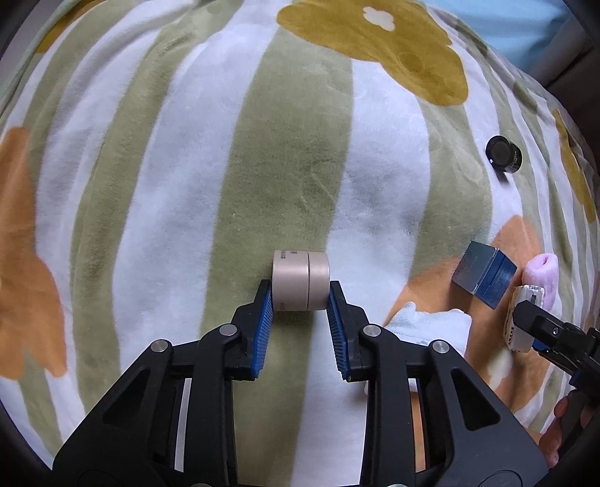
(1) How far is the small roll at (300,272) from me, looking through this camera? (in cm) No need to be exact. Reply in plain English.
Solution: The small roll at (300,272) is at a depth of 10 cm.
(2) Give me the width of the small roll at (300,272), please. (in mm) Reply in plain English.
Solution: Side to side, the width of the small roll at (300,272) is about 25 mm.
